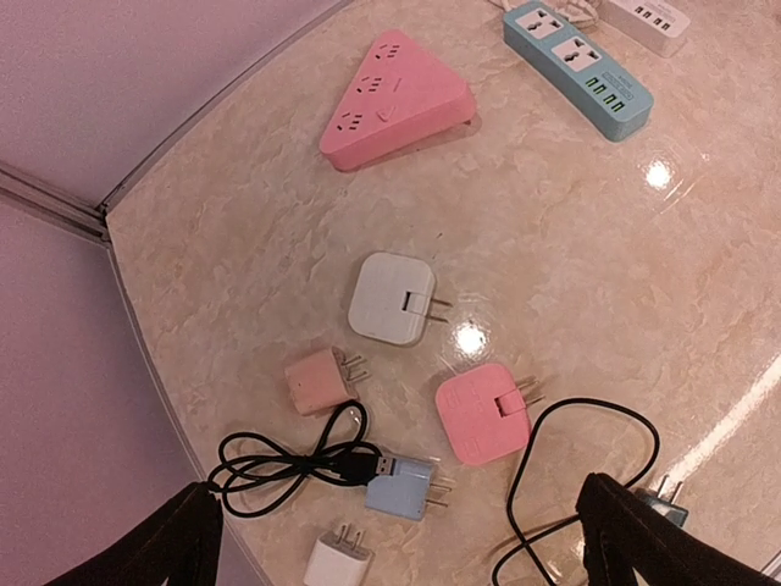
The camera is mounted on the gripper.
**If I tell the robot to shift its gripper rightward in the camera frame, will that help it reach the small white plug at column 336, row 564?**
No

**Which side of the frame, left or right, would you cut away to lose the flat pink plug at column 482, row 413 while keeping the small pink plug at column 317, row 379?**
Right

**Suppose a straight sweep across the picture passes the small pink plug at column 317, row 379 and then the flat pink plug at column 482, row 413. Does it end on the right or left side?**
Right

